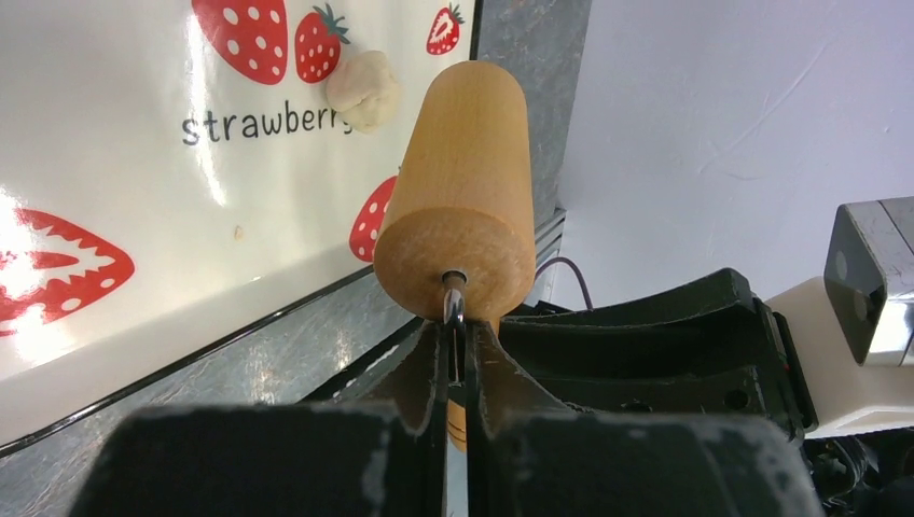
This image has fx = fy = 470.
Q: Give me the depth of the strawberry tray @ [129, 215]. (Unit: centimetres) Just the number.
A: 19.0
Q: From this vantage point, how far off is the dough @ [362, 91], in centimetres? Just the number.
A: 24.8
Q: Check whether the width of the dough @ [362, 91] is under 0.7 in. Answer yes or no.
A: no
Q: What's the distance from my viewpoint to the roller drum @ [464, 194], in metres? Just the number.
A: 0.121
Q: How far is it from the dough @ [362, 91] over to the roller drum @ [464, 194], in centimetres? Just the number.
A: 15.6
